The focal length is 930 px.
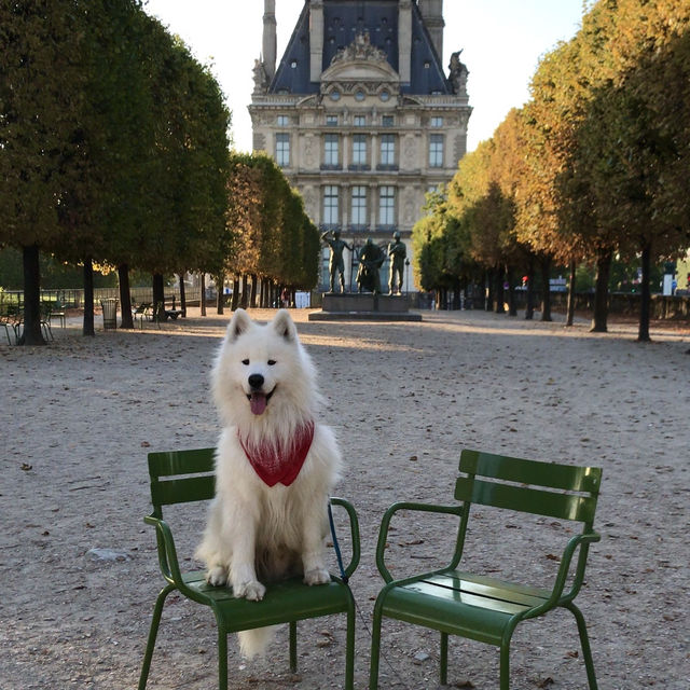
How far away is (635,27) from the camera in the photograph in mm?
23891

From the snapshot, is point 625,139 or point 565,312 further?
point 565,312

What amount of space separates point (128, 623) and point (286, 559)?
1.53 meters

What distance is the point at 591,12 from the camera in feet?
98.9

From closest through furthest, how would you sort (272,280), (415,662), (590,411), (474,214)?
1. (415,662)
2. (590,411)
3. (474,214)
4. (272,280)

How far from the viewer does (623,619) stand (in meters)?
5.03

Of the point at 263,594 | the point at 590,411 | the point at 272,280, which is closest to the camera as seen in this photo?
the point at 263,594

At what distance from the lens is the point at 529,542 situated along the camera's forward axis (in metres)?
6.51

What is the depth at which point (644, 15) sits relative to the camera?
23.6 m

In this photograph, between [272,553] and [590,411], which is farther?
[590,411]

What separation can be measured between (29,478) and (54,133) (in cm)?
1589

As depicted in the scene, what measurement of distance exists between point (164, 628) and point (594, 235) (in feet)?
84.1

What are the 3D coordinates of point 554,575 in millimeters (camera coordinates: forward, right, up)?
(5770, 1303, -1430)

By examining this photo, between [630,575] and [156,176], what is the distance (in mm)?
25471

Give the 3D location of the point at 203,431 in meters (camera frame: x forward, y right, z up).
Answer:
(11.02, -1.68, -1.03)

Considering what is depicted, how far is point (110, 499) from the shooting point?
24.7 ft

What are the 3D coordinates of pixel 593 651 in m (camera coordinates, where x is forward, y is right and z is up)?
(4.57, 1.22, -1.51)

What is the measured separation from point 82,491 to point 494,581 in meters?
4.82

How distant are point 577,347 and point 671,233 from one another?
15.4 feet

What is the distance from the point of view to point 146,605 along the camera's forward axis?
5.17 meters

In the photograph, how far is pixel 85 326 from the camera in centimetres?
2827

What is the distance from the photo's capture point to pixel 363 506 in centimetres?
745
